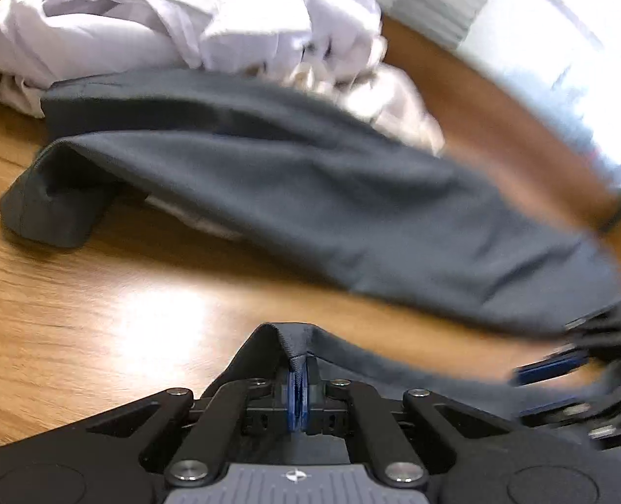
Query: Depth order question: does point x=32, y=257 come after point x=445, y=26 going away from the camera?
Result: No
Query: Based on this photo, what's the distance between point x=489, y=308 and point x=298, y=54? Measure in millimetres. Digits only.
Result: 319
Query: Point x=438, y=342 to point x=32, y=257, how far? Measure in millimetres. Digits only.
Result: 316
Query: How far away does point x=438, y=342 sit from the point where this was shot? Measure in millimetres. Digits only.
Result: 289
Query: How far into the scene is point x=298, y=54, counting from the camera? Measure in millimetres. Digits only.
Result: 338
